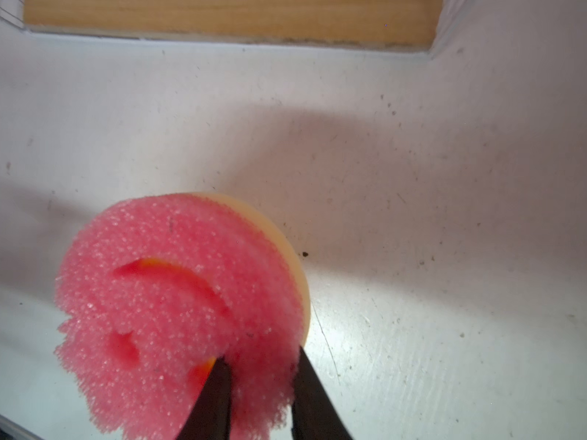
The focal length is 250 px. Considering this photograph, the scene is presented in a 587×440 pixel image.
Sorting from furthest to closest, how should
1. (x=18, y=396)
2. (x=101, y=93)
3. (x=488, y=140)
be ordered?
(x=18, y=396)
(x=101, y=93)
(x=488, y=140)

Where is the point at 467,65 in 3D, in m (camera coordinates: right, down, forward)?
(0.093, -0.079, 0.150)

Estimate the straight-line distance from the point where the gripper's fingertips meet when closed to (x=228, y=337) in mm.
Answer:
24

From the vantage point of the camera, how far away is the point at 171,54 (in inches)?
6.49

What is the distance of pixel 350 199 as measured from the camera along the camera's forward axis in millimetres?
160

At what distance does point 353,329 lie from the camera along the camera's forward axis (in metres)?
0.167

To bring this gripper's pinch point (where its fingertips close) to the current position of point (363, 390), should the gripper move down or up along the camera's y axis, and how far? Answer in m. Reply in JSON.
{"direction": "down", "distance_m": 0.054}

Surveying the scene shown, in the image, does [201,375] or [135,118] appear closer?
[201,375]

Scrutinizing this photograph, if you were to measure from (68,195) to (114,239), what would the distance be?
166mm

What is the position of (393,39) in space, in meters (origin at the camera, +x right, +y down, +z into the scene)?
(0.052, -0.090, 0.140)

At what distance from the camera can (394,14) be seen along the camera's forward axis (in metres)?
0.139

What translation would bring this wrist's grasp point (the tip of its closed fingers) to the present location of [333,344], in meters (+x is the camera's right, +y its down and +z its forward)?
(0.040, 0.027, 0.076)

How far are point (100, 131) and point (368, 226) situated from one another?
0.210 m

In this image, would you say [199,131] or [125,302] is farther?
[199,131]

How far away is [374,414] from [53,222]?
11.21 inches

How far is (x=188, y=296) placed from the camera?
0.075 meters

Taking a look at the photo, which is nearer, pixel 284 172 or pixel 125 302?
pixel 125 302

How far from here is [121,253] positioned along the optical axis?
78mm

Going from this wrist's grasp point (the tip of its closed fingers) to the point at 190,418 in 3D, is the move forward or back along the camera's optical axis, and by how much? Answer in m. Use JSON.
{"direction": "back", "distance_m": 0.034}

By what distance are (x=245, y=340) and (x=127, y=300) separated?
45 mm

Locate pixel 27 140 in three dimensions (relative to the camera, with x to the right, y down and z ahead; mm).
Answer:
(-232, -66, 183)

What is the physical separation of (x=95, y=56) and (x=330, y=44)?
0.583 feet

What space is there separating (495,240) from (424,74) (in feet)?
0.313

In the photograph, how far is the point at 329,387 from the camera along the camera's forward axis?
0.171 m

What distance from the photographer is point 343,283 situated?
0.165 meters

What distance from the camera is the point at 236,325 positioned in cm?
7.5

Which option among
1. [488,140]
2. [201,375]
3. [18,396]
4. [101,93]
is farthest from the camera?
[18,396]
